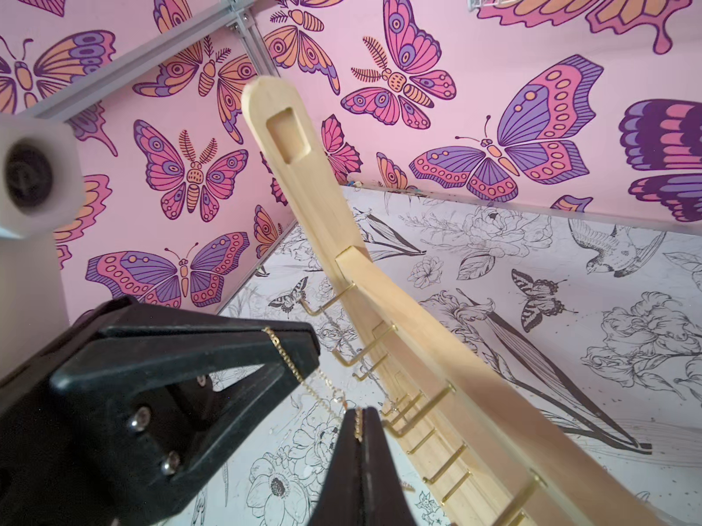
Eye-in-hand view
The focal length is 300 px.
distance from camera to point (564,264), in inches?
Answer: 16.4 in
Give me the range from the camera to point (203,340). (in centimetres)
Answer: 10.8 cm
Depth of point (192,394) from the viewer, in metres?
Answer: 0.120 m
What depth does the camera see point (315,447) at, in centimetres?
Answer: 39.3 cm
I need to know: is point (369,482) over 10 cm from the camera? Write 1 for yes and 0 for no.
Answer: 0
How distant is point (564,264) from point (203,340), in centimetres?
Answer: 47.5 cm
